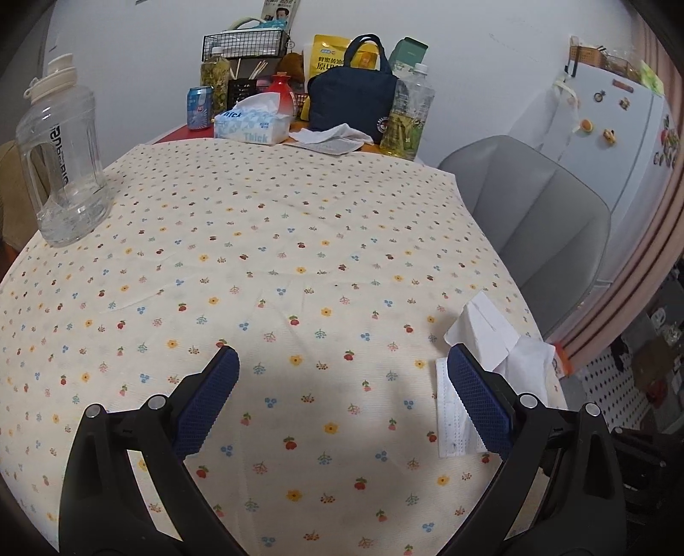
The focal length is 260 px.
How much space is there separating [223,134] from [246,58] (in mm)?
397

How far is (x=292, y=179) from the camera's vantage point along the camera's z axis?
0.355 meters

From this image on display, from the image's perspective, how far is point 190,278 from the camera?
193 mm

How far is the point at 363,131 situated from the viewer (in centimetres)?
56.2

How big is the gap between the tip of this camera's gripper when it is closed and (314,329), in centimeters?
5.7

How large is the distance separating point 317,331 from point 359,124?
0.540 m

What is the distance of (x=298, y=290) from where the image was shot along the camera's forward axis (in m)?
0.207

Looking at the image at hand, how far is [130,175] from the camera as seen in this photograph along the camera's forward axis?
1.002 ft

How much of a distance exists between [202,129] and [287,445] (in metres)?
0.674

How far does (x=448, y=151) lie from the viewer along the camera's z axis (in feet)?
3.051

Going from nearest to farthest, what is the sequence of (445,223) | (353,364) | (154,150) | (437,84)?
(353,364), (445,223), (154,150), (437,84)

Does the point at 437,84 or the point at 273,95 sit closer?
the point at 273,95

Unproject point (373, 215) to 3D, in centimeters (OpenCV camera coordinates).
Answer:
(3.9, -7.1, 31.7)

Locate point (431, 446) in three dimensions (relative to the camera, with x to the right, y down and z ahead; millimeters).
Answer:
(56, 109, 133)

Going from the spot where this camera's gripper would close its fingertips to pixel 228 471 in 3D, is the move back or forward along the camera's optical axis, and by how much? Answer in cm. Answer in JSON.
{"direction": "back", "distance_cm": 2.8}

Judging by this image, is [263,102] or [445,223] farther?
[263,102]

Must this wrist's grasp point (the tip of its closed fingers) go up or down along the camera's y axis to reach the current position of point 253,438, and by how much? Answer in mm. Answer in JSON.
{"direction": "down", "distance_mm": 58}

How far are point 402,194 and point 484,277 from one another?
0.185 meters

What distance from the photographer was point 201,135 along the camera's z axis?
482 mm

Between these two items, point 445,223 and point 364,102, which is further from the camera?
point 364,102

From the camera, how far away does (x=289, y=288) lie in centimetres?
20.6

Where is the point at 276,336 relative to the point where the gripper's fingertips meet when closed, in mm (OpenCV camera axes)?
(-45, 8, 43)

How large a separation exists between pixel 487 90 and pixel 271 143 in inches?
35.40

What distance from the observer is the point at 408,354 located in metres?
0.182

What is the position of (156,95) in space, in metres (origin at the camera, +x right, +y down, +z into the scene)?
(-0.711, -0.684, 0.641)

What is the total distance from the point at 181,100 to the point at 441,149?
3.414ft

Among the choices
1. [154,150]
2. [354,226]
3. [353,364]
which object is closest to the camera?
[353,364]
